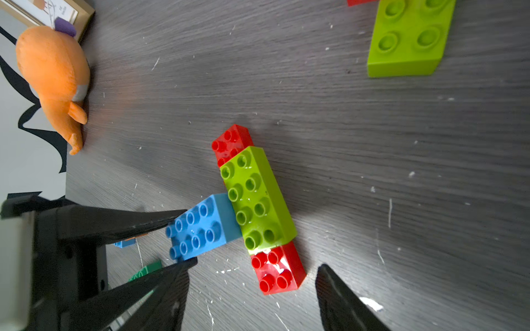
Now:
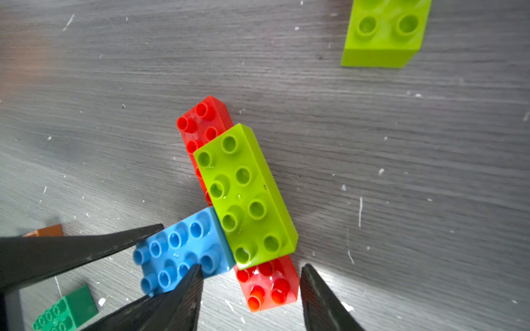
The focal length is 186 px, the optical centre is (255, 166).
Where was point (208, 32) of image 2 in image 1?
[253, 60]
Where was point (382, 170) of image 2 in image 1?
[412, 172]
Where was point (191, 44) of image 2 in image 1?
[240, 71]
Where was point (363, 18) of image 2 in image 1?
[383, 37]
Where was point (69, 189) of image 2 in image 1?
[151, 186]
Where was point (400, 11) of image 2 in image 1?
[419, 26]
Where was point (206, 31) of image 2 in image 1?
[251, 59]
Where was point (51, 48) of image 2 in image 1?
[143, 83]
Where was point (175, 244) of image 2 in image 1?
moved
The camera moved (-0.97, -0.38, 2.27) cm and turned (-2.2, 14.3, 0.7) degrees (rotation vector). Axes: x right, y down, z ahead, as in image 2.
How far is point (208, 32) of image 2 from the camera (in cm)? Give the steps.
Same point in image 1: (253, 60)
Lens distortion: small, but non-square pixels can throw off triangulation
Depth by eye ~ 13.9 cm
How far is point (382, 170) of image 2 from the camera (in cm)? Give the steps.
Same point in image 1: (412, 172)
Lens distortion: small
Without the rotation = (412, 172) rotated by (2.2, -14.3, -0.7) degrees = (345, 163)
Shift in x = 345 - 382 = -37 px
Pixels from centre = 345 - 255 = 90 px
Depth = (focal length * move right - pixels from centre * move ahead) / shift = (186 * (-0.97) - 90 * 2.27) / (-37) = (-180.42 - 204.3) / (-37) = -384.72 / (-37) = 10.4 cm
